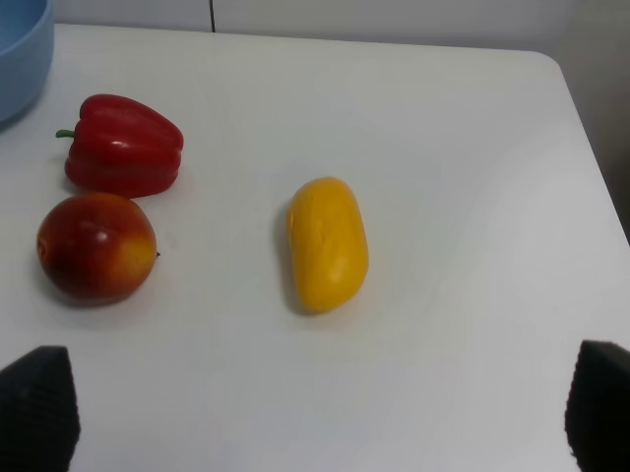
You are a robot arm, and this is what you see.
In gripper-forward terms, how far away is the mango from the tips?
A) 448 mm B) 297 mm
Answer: B
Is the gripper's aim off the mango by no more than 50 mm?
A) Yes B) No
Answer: B
